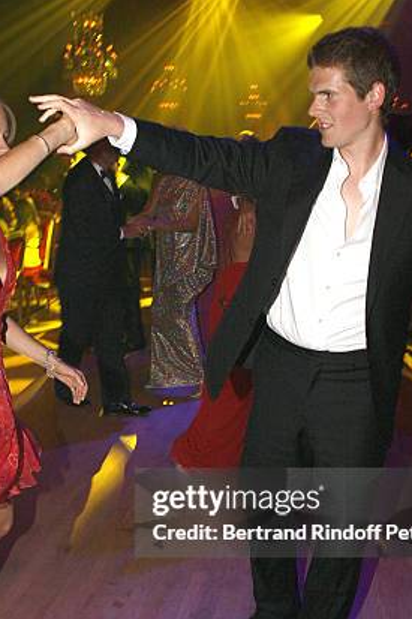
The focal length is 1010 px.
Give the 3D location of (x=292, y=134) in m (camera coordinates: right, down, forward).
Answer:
(0.22, -0.45, 2.62)

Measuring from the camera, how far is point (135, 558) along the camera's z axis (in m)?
3.60

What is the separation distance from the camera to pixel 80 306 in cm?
569

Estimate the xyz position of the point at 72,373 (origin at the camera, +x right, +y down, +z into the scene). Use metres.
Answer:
(-0.35, 0.17, 2.64)

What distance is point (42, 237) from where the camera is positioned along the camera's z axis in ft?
26.9

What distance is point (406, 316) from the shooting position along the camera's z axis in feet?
8.52

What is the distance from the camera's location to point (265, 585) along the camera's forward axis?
2.86m

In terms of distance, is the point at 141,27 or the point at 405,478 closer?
the point at 405,478

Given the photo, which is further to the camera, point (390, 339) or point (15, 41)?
point (15, 41)

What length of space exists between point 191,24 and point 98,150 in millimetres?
9101

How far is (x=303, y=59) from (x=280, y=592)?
13.2 metres

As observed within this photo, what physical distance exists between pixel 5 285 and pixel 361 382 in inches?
36.6

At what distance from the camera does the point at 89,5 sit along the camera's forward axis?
12575 mm

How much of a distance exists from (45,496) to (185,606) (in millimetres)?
1126

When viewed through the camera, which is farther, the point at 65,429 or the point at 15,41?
the point at 15,41

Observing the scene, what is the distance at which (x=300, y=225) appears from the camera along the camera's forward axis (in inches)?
98.3

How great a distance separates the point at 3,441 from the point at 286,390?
0.73m

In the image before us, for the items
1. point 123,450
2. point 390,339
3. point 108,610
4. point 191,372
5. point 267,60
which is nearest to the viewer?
point 390,339

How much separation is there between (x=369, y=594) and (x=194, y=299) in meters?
2.82

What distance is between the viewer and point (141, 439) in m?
5.06

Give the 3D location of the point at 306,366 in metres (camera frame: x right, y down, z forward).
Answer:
(0.26, 0.15, 2.57)

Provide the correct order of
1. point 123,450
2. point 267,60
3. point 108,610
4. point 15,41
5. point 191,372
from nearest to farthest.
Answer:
point 108,610, point 123,450, point 191,372, point 15,41, point 267,60

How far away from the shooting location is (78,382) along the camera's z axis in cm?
266
